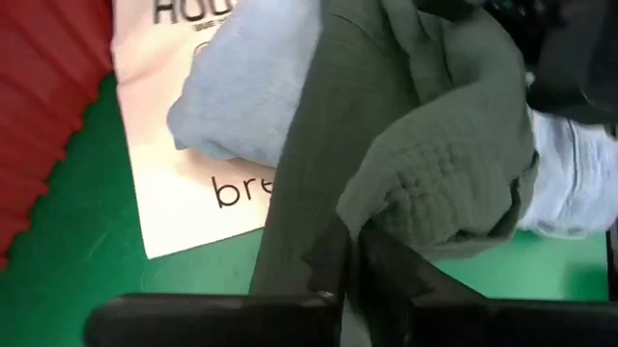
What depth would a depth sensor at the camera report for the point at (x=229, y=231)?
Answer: About 270 mm.
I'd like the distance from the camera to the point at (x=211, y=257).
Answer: About 263 mm.
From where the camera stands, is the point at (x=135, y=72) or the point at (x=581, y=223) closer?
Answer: The point at (x=581, y=223).
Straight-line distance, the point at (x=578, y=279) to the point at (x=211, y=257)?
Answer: About 330 mm.
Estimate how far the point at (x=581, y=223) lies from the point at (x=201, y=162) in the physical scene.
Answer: About 335 mm.
